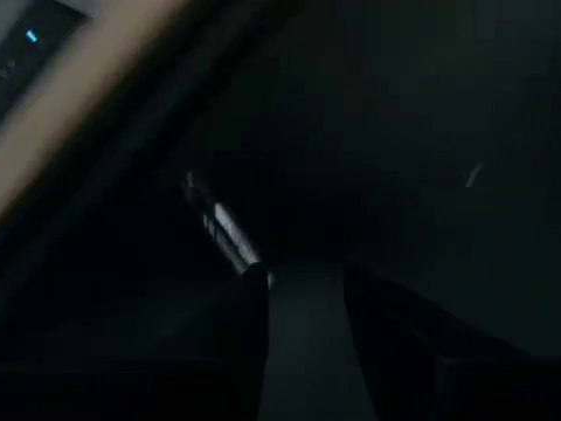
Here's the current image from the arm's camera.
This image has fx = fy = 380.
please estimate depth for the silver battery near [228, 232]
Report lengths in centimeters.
~12.5 cm
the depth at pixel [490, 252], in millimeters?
~140 mm
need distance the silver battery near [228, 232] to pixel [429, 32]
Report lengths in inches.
~3.7 in
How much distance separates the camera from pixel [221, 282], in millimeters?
~128 mm
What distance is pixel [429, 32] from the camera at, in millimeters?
~127 mm
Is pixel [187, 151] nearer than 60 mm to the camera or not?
nope
